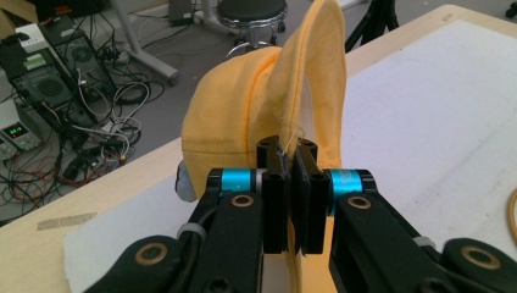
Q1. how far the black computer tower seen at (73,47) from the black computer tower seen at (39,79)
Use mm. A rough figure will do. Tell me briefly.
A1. Somewhere around 257 mm.

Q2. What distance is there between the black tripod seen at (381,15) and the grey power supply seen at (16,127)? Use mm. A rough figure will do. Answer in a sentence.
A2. My estimate is 1774 mm.

